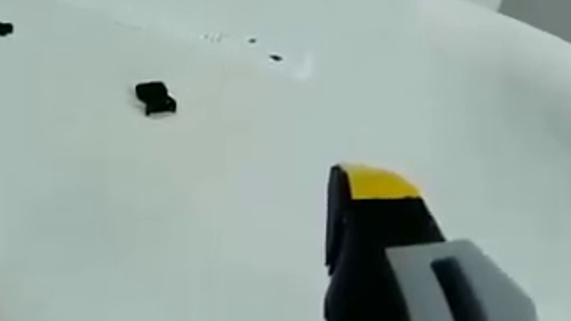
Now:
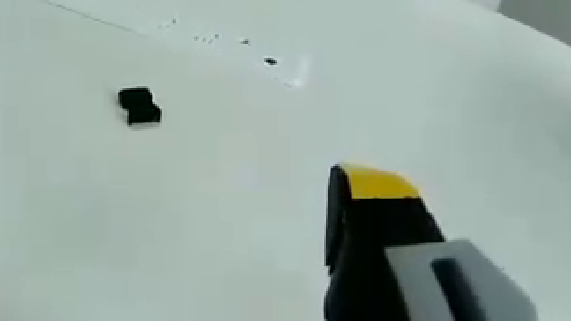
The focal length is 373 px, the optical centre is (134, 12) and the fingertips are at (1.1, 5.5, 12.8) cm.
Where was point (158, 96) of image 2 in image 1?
[173, 90]
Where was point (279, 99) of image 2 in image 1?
[284, 96]
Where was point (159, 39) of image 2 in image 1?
[171, 38]
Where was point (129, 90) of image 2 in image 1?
[145, 85]
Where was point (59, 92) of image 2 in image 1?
[77, 88]
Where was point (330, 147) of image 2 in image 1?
[332, 143]
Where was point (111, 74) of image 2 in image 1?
[126, 72]
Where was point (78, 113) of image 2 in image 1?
[89, 111]
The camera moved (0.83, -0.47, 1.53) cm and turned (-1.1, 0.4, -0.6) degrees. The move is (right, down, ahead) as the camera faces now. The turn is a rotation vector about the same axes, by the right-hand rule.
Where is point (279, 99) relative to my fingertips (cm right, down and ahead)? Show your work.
In image 1: (284, 96)
Lens distortion: too large to triangulate
Depth by eye ≈ 23.7 cm
Right of the camera ≈ 9.9 cm
Down from the camera ≈ 5.9 cm
Offset = (right, down, depth) - fingertips = (9.9, 5.9, 23.7) - (1.1, 5.5, 12.8) = (8.8, 0.4, 10.9) cm
Between the fingers? no
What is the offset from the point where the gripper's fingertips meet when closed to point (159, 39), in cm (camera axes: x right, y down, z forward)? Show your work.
In image 1: (171, 38)
Lens distortion: small
Corrected for the turn = (171, 38) rotated by (1.1, -0.4, 0.6) degrees = (168, 31)
Shift in x = 168 - 159 = 9 px, too small to triangulate
Depth by eye ≈ 30.6 cm
Right of the camera = (x - centre x) * depth / focal length = (159 - 134) * 30.6 / 373 = 2.1 cm
Down from the camera = (y - centre y) * depth / focal length = (39 - 12) * 30.6 / 373 = 2.2 cm
Offset = (right, down, depth) - fingertips = (2.1, 2.2, 30.6) - (1.1, 5.5, 12.8) = (1.0, -3.3, 17.8) cm
Between the fingers? no
